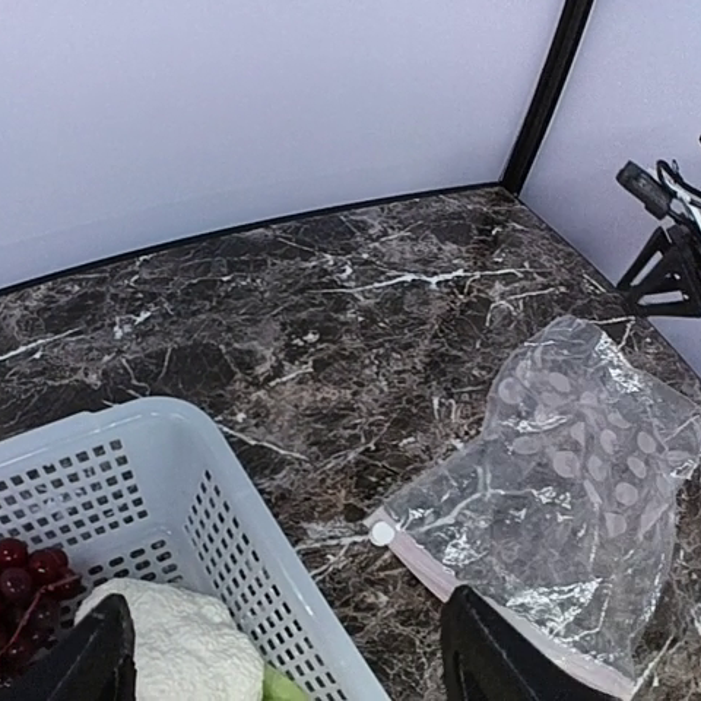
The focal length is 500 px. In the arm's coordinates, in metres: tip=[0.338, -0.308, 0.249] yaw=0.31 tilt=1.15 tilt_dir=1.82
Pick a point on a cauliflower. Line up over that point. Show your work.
Cauliflower: pixel (194, 656)
Spot straight below the gripper: (246, 679)
Offset right in the picture ≈ -0.026 m
Offset up in the picture ≈ 0.010 m
Picture right, in the arm's axes = (cos(yaw), sin(yaw)) = (cos(0.31), sin(0.31)) = (0.952, 0.305)
Picture up, in the arm's axes = (-sin(yaw), cos(yaw)) = (-0.305, 0.952)
Move = offset right · picture right + offset up · picture up = -0.026 · (0.952, 0.305) + 0.010 · (-0.305, 0.952) = (-0.028, 0.002) m
Target = tip + move = (0.338, -0.308) + (-0.028, 0.002) = (0.310, -0.306) m
Distance to move = √((-0.028)² + 0.002²) = 0.028 m
Lined up before moving (within 0.02 m)? 0.028 ≥ 0.02, so no
